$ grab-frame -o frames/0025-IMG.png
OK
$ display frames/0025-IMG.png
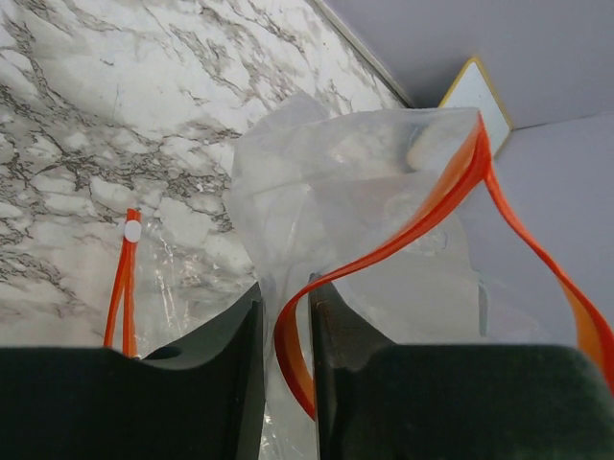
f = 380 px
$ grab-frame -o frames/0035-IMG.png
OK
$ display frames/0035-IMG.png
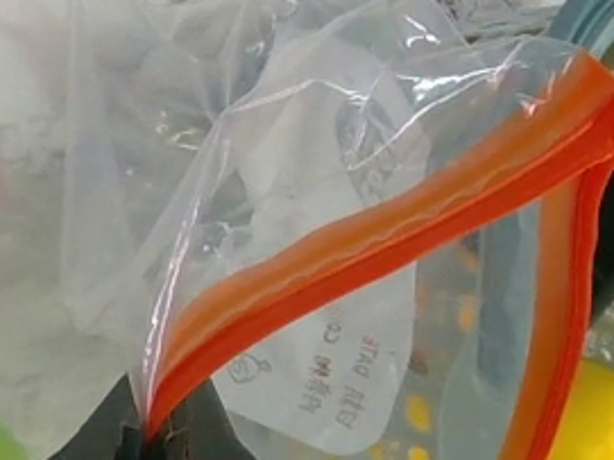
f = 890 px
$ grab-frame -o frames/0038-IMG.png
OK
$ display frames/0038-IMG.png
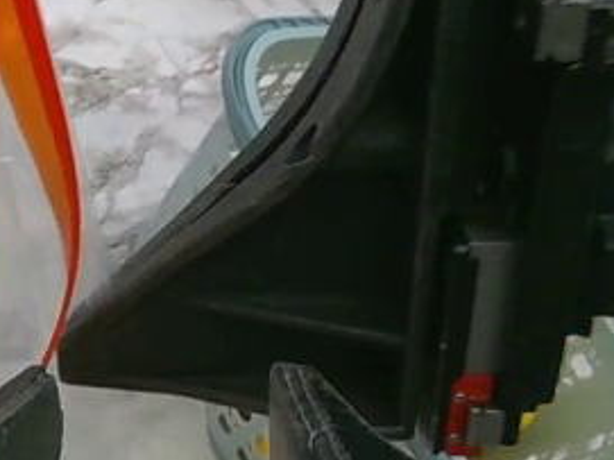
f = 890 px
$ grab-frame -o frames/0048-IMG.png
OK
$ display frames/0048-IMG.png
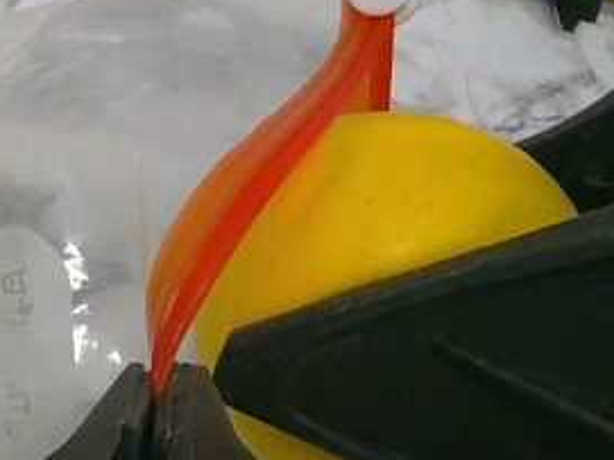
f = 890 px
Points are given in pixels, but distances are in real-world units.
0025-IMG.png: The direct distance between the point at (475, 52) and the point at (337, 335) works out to 69.9 cm.
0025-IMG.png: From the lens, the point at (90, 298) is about 28.8 cm away.
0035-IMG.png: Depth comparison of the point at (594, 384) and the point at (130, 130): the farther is the point at (594, 384).
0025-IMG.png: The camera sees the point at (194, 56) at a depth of 36.8 cm.
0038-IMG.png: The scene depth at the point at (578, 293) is 16.4 cm.
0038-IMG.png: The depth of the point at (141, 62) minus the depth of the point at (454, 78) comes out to 52.1 cm.
